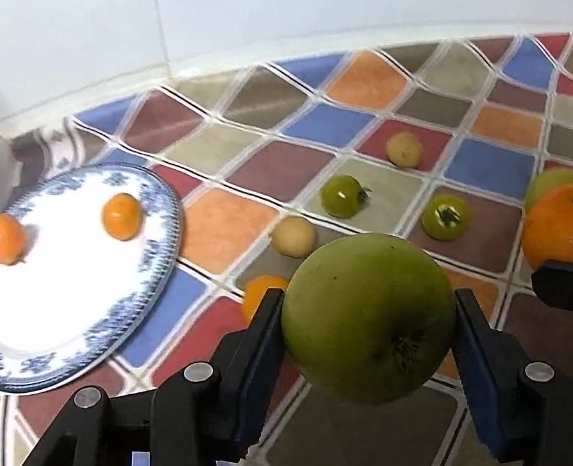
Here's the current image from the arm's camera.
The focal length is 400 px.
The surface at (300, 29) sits 37.0 cm from the camera.
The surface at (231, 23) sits 35.3 cm from the camera.
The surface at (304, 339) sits 10.0 cm from the camera.
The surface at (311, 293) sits 10.2 cm from the camera.
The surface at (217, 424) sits 7.5 cm from the camera.
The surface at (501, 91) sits 36.8 cm from the camera.
